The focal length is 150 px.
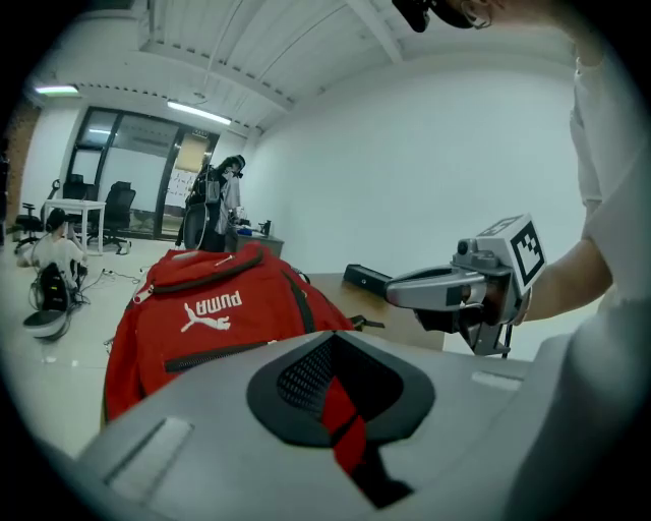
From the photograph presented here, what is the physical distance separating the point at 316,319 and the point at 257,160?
10.357 ft

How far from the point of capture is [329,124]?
1.286 m

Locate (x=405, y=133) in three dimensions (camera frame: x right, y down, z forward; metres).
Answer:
(0.536, -0.872, 0.814)

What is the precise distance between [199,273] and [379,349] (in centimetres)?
25.8

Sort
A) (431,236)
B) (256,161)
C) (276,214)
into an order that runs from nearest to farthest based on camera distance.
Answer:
(431,236)
(276,214)
(256,161)

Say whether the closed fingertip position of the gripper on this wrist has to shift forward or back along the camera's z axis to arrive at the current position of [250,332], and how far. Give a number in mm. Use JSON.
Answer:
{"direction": "forward", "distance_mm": 54}

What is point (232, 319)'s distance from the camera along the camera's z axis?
6.42 inches

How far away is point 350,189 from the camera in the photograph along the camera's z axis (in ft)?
3.606

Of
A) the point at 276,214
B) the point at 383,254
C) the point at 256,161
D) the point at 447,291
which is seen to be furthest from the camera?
the point at 256,161

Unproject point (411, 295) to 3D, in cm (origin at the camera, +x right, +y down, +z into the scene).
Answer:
(8.5, 3.6, 14.3)

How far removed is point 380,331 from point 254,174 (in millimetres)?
3005

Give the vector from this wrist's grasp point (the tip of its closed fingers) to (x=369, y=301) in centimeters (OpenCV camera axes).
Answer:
(16.3, 11.6, 48.9)

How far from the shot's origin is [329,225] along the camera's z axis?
1.220 meters

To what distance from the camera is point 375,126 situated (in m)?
0.956

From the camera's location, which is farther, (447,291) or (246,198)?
(246,198)

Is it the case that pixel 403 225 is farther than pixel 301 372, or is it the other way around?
pixel 403 225

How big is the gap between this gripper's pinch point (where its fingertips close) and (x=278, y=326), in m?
0.113

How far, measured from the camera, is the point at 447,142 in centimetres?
64.9

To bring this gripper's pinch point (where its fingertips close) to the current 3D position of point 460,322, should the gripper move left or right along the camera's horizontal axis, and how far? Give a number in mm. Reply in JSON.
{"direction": "right", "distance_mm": 156}

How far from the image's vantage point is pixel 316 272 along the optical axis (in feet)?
4.213

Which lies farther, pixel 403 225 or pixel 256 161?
pixel 256 161

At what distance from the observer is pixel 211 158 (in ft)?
7.954

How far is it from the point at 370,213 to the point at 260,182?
2.004 meters

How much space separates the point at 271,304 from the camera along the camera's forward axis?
204 mm

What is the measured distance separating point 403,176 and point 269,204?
5.466 ft

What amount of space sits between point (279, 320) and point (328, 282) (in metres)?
0.500

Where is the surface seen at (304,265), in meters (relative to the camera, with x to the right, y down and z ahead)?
(-0.209, 0.046, 1.388)
